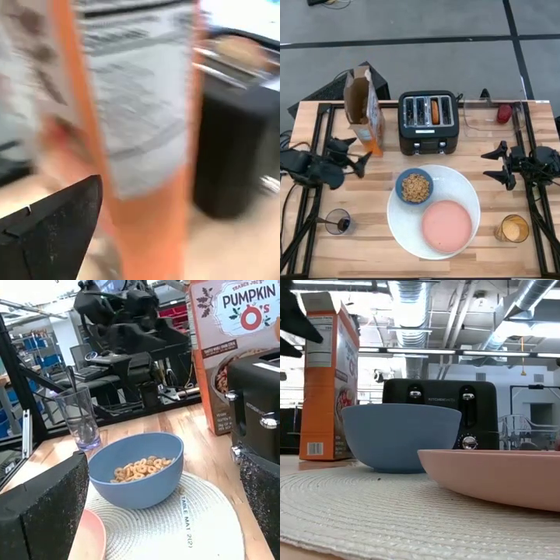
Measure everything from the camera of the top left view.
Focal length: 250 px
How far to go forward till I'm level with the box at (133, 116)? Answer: about 0.7 cm
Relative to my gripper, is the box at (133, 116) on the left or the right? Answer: left
